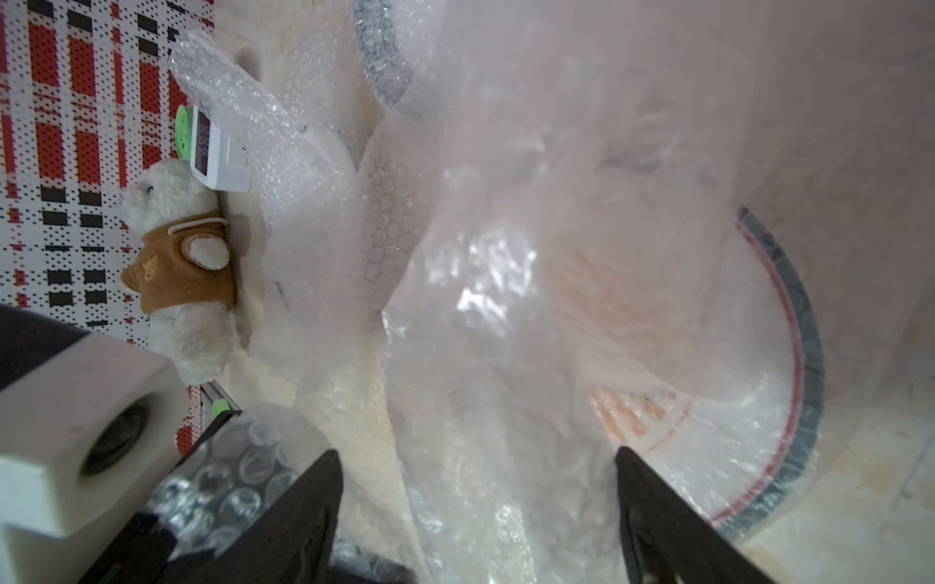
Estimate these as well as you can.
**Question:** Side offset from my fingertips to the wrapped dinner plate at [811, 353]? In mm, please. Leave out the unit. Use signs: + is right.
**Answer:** +129

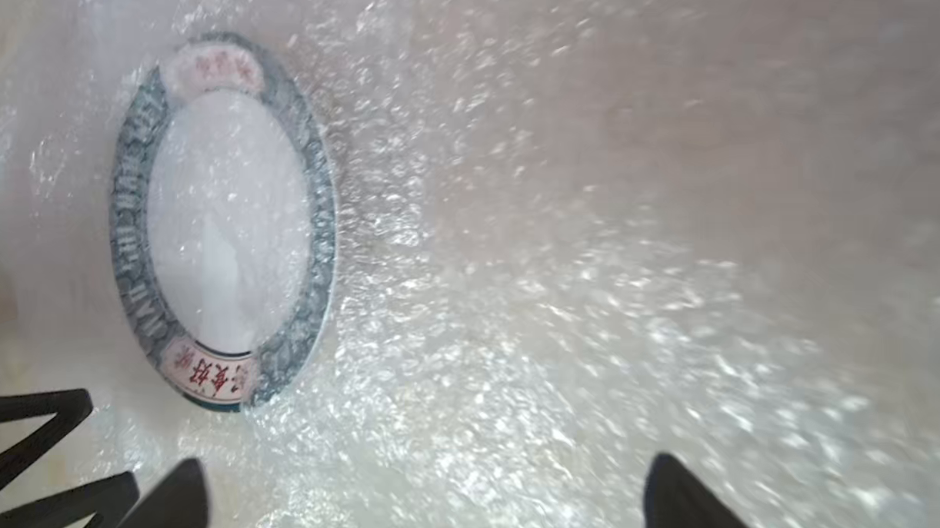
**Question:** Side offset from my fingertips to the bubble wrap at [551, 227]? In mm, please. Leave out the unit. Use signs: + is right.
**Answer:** +54

